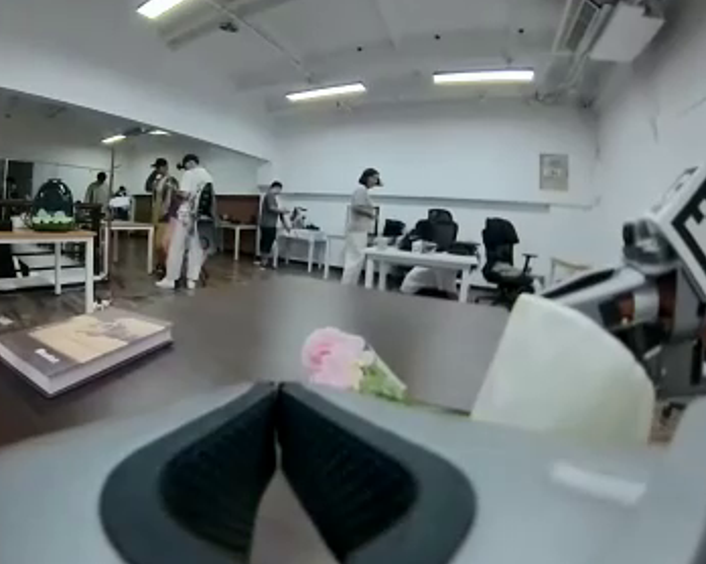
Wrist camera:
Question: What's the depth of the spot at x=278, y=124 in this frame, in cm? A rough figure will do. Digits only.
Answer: 524

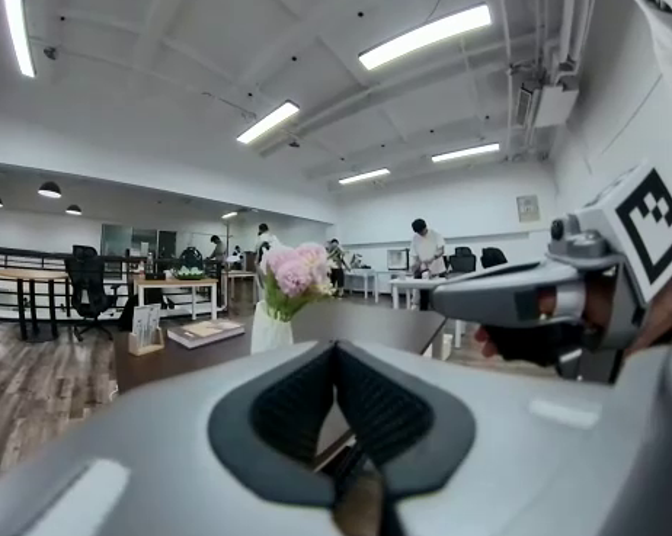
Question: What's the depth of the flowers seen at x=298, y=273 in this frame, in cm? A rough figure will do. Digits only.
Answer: 27

